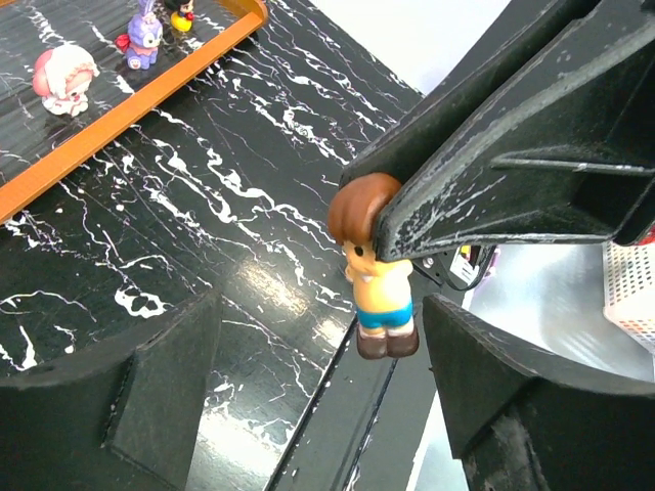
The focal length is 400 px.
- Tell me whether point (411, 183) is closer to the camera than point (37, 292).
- yes
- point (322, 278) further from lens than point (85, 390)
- yes
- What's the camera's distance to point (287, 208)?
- 0.466 m
